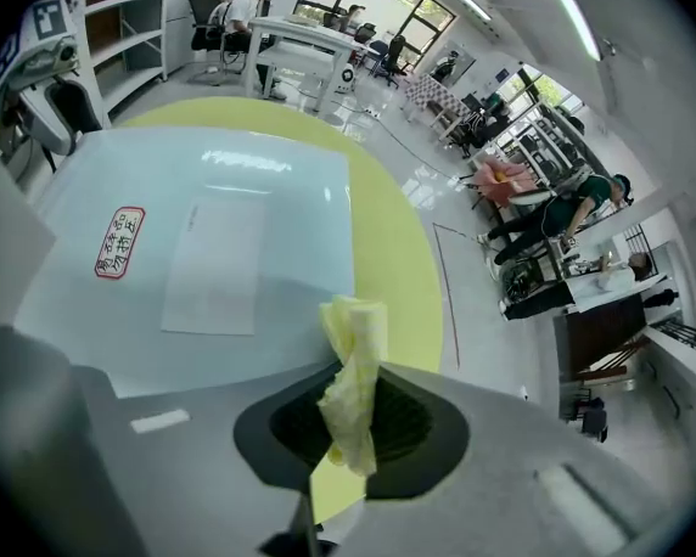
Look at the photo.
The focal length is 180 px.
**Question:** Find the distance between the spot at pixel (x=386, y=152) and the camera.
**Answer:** 64.4 inches

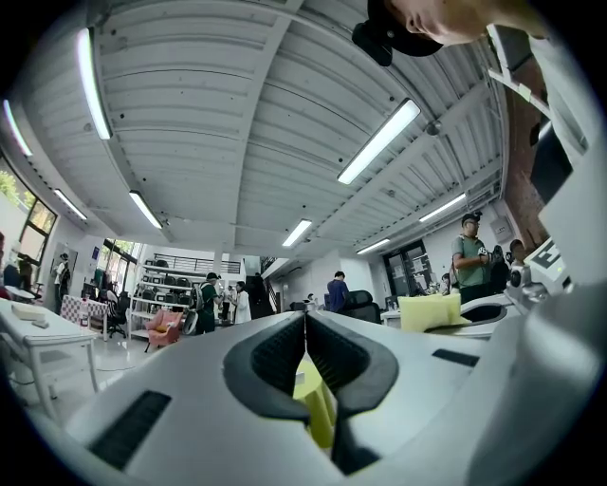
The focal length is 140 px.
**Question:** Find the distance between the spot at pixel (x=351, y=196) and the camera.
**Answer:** 101.1 inches

